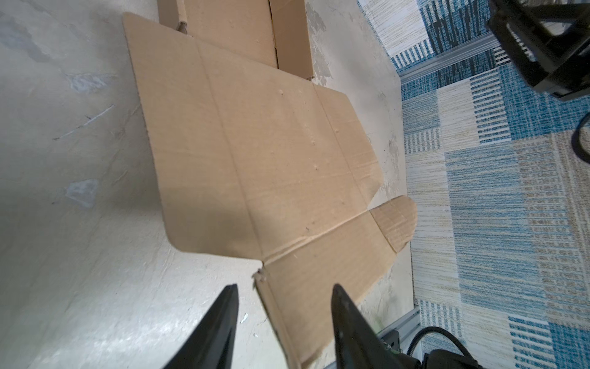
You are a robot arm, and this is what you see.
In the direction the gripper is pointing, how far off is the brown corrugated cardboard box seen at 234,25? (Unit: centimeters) 22.7 centimeters
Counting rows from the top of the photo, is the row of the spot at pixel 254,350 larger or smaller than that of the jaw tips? larger
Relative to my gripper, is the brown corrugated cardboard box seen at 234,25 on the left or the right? left
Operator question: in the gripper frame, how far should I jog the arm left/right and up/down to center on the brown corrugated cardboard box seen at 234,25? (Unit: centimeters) 5.2 centimeters left / 12.8 centimeters up
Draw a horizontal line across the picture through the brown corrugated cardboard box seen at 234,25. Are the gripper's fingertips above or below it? below
